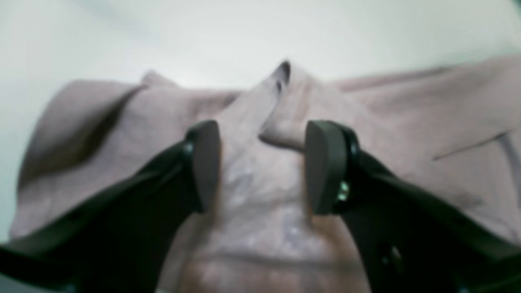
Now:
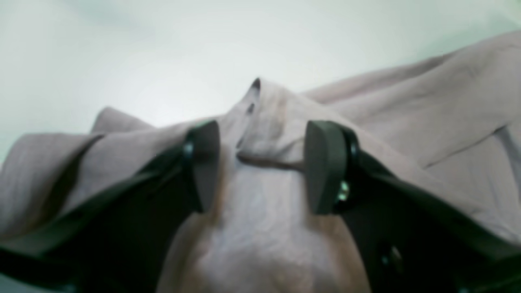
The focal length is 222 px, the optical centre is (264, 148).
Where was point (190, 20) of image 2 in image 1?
[207, 38]
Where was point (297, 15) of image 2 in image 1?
[305, 37]
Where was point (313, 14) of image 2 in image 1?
[320, 36]
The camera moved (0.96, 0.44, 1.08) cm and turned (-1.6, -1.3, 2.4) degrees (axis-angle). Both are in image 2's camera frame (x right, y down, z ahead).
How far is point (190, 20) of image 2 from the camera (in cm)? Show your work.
Same point in image 1: (207, 38)
Lens distortion: small
Corrected for the turn = (207, 38) rotated by (1.6, 1.3, -2.4) degrees = (207, 33)
Shift in x = 207 - 190 = 17 px
Pixels from centre = 207 - 264 = -57 px
Depth = (focal length * move right - pixels from centre * move ahead) / shift = (222 * 0.96 - (-57) * 1.08) / 17 = (213.12 - (-61.56)) / 17 = 274.68 / 17 = 16.2 cm
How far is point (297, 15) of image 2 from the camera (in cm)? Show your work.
Same point in image 1: (305, 37)
Lens distortion: small
Corrected for the turn = (305, 37) rotated by (1.6, 1.3, -2.4) degrees = (306, 27)
Shift in y = 27 - 15 = 12 px
Pixels from centre = 27 - 148 = -121 px
Depth = (focal length * move down - pixels from centre * move ahead) / shift = (222 * 0.44 - (-121) * 1.08) / 12 = (97.68 - (-130.68)) / 12 = 228.36 / 12 = 19.0 cm
